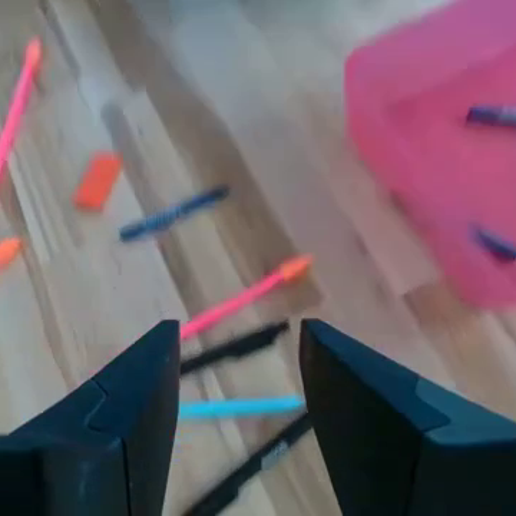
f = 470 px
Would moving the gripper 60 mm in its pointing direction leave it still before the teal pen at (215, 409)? yes
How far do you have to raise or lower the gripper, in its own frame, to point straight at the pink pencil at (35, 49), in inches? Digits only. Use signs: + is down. -3.5
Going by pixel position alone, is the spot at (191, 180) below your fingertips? no
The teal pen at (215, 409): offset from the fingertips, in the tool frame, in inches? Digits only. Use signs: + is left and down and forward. (+0.1, +5.4, +5.9)
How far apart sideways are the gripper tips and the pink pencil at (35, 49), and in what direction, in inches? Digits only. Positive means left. +6.6
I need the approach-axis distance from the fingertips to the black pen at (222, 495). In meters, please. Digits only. 0.115
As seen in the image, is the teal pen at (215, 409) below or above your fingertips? below
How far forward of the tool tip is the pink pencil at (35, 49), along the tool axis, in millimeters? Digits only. 375
